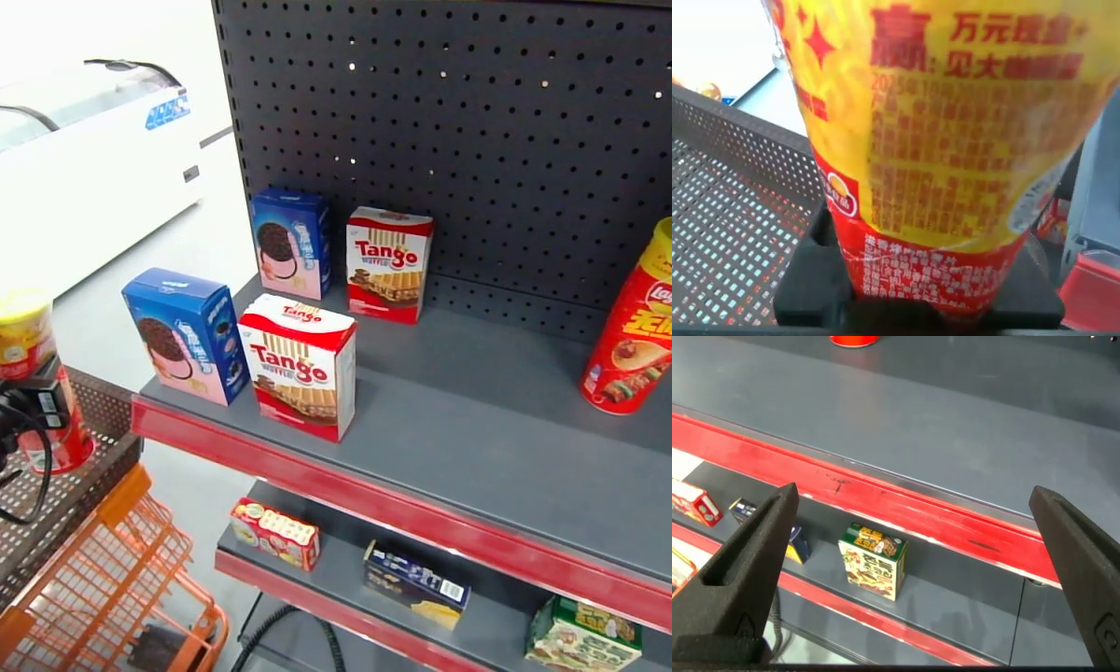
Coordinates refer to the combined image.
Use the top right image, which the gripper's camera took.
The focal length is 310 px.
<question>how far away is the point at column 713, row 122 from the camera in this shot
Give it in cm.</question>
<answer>34.5 centimeters</answer>
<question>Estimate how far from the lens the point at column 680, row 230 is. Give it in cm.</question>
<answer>33.2 centimeters</answer>
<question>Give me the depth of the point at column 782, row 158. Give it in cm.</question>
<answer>31.5 centimeters</answer>
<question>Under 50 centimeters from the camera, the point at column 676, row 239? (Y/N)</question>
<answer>Y</answer>
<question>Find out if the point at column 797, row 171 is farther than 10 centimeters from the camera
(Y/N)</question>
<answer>Y</answer>
